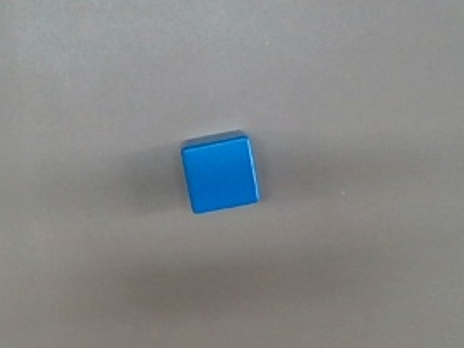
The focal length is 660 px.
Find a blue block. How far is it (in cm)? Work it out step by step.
Position in the image: (220, 168)
Edges: (213, 135), (227, 207)
Apparent span = sqrt((227 - 213)**2 + (207 - 135)**2) = 73 px
Actual span ~ 5.3 cm
Depth = focal length * actual span / apparent span = 660 * 5.3 / 73 = 47.9 cm
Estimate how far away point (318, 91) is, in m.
0.511
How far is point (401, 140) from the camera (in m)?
0.519
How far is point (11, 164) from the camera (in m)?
0.525
